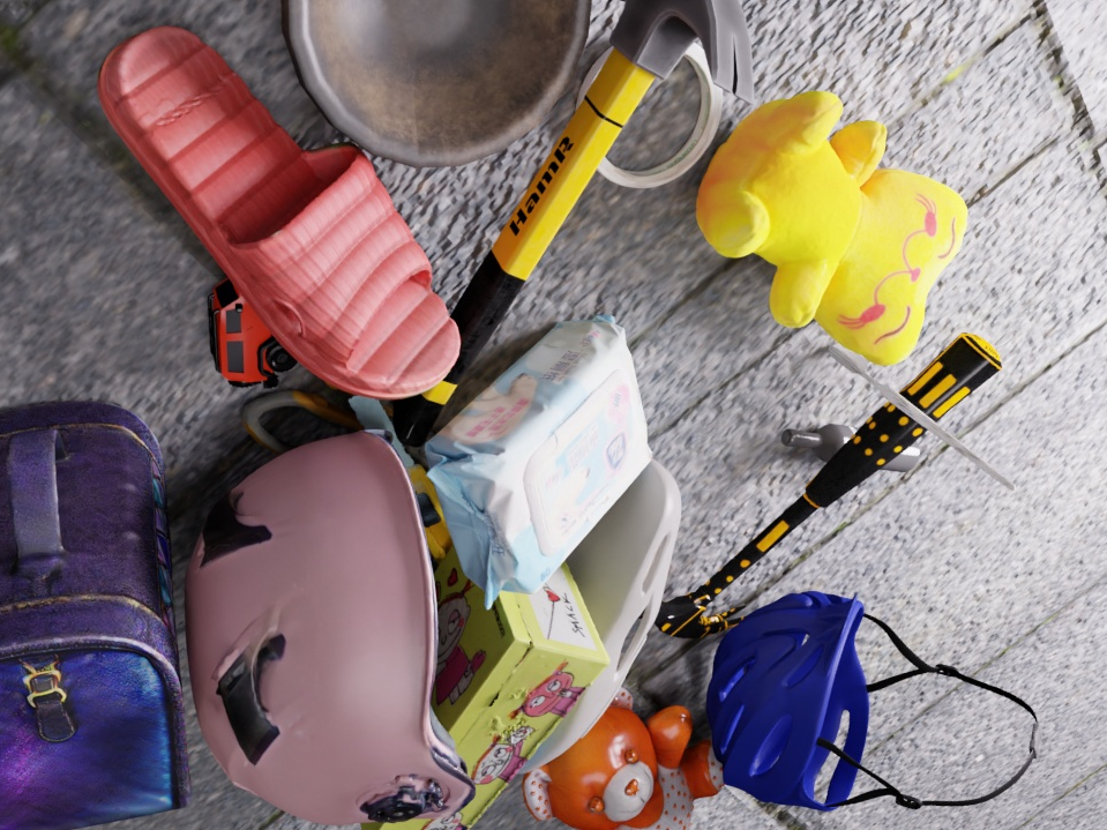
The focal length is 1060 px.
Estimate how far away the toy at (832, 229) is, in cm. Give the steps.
Edges: (717, 150), (934, 283)
True size ≈ 16.4 cm
Apparent size = √((934 − 717)² + (283 − 150)²) = 255 px
Distance = focal length × true size / apparent size = 1060 × 16.4 / 255 = 68.2 cm
